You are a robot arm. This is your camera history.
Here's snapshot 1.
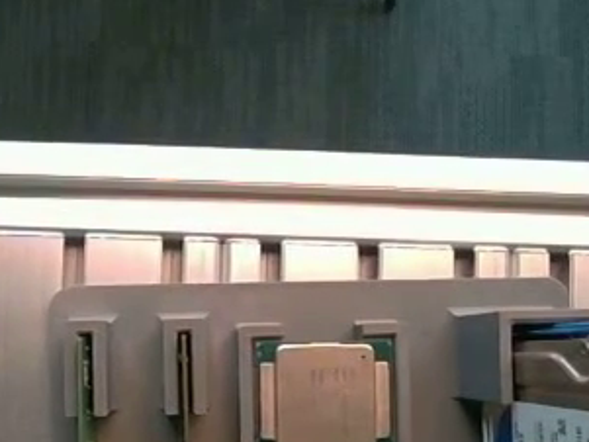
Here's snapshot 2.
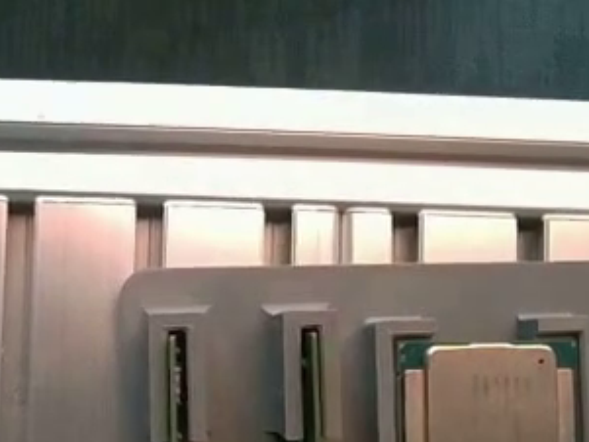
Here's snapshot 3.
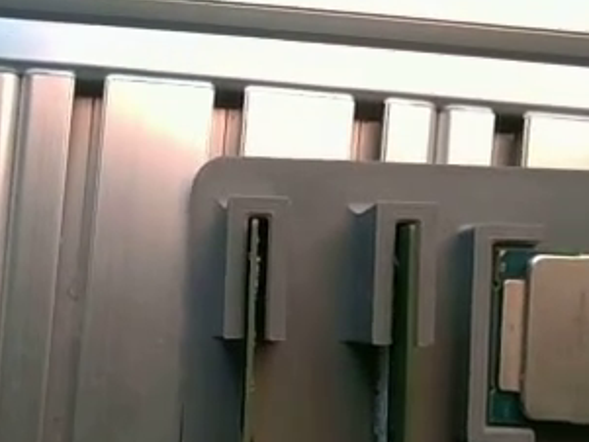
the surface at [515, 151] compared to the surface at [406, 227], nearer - the surface at [406, 227]
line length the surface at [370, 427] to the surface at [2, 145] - 5.1in
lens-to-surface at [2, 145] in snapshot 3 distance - 8.5in
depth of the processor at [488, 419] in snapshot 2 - 8.8in
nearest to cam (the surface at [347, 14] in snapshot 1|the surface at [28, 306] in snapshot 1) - the surface at [28, 306] in snapshot 1
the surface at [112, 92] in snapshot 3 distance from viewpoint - 8.7in
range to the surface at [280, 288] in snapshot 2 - 9.3in
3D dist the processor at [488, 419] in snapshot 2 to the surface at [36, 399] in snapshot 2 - 5.2in
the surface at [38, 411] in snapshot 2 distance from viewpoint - 8.7in
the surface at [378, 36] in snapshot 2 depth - 46.8in
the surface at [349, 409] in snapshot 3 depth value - 8.3in
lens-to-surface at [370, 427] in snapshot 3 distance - 8.3in
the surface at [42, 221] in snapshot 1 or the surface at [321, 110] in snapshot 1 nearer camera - the surface at [42, 221] in snapshot 1
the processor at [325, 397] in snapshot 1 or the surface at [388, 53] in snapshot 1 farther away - the surface at [388, 53] in snapshot 1
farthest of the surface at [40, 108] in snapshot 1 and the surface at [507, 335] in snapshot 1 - the surface at [40, 108] in snapshot 1
